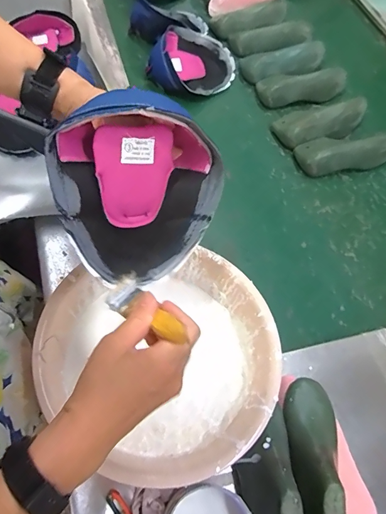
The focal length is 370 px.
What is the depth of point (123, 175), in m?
0.357
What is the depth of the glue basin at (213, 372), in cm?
51.4
